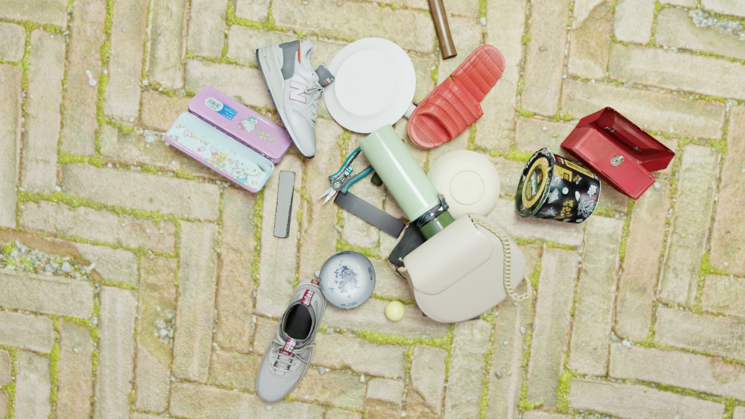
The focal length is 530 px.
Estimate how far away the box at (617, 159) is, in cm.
100.2
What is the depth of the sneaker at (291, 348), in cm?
104.0
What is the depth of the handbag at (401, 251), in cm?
105.8
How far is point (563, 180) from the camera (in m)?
0.955
